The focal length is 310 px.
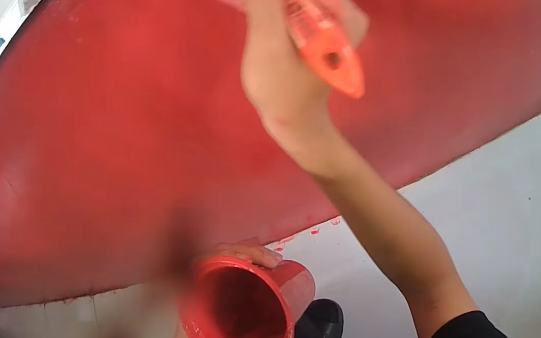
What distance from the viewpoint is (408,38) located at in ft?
0.975

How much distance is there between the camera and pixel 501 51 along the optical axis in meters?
0.357

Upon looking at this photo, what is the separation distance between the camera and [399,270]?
287 mm

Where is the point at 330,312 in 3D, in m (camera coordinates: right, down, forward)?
(0.122, 0.334, 0.654)

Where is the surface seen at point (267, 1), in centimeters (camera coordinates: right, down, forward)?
(-0.4, -8.8, 14.8)

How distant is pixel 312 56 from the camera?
157mm

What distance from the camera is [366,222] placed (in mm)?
252

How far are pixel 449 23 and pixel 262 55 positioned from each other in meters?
0.270

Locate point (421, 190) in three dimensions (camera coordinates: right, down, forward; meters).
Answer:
(0.366, 0.062, 0.704)

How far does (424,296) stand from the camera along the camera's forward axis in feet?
0.891

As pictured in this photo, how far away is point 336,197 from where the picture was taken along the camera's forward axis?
245 mm

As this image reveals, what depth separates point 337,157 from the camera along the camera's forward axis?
0.216 metres

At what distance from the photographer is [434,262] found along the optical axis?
0.261 m

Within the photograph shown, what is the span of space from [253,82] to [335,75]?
0.048 meters
